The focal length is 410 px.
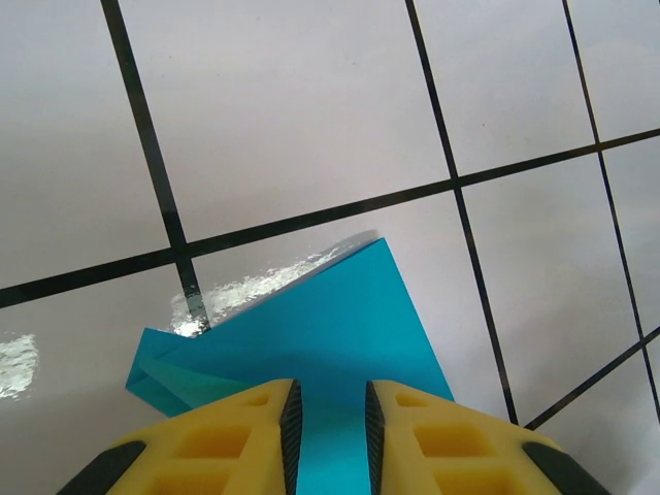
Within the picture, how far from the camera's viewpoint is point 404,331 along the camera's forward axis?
0.134m

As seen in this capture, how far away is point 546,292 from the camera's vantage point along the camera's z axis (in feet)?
0.557

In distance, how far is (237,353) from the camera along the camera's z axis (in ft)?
0.355

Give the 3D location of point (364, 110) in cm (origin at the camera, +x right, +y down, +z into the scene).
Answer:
(1.2, -4.6, 13.4)

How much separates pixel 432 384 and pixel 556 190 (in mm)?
105

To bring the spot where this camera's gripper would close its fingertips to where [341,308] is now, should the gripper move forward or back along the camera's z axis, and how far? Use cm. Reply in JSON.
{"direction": "forward", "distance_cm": 3.0}

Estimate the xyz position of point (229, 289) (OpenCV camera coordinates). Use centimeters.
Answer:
(-2.6, 1.0, 10.9)

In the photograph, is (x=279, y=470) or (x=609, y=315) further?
(x=609, y=315)

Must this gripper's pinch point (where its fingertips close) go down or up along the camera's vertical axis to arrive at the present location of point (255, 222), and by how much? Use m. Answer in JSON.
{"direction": "up", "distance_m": 0.042}

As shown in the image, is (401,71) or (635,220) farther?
(635,220)

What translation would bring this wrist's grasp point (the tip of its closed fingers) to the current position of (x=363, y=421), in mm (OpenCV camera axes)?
(9, 18, 30)

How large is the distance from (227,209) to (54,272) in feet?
0.139

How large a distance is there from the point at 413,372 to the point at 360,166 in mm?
70

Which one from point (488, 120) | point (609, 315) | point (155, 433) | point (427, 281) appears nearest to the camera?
point (155, 433)

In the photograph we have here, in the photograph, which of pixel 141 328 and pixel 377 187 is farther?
pixel 377 187

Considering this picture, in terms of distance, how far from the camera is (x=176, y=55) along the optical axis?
0.350ft

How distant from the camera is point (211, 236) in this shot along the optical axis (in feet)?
0.353

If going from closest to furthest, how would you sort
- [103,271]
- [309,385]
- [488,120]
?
[103,271] → [309,385] → [488,120]

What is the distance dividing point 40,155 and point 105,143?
0.014 meters

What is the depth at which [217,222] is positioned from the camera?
109 mm

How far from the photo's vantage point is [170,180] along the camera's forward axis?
10.4cm

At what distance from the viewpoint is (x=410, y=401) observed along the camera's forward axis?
0.263ft

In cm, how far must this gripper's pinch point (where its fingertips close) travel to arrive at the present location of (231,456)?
2.8

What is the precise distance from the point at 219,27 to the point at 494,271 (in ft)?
0.411

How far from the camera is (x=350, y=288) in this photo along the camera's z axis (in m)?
0.125

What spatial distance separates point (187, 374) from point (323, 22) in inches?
4.42

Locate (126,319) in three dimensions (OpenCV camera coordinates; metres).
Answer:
(-0.048, 0.017, 0.097)
